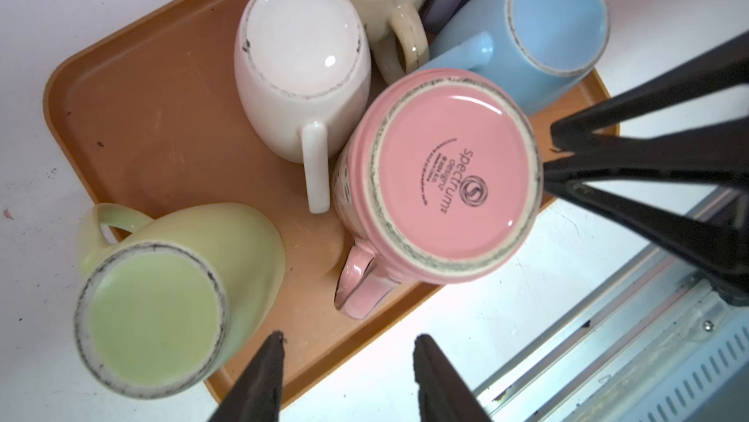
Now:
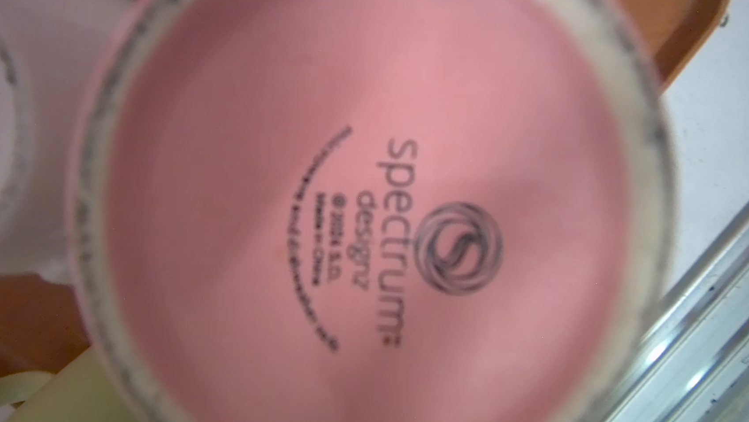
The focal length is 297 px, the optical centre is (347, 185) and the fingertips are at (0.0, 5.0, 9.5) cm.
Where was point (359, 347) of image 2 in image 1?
[433, 207]
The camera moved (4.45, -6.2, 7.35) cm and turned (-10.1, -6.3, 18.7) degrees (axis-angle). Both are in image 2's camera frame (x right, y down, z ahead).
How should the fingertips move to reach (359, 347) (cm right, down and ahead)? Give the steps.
Same point in image 1: (433, 207)
Lens distortion: small
Corrected for the turn = (433, 207) rotated by (10.1, 6.3, -18.7) degrees = (464, 119)
Disparity in y = 119 − 347 = -228 px
Pixels from centre = 119 − 185 = -66 px
Depth = (focal length × move down − pixels from centre × move ahead) / disparity = (297 × (-6.2) − (-66) × 7.35) / (-228) = (-1841.4 − (-485.1)) / (-228) = -1356.3 / (-228) = 5.9 cm
Right of the camera ≈ 0.2 cm
Down from the camera ≈ 3.0 cm
From the fingertips = (right, down, depth) − fingertips = (0.2, 3.0, 5.9) − (0.0, 5.0, 9.5) = (0.2, -2.0, -3.6) cm
Would closing now pinch that exact spot? no
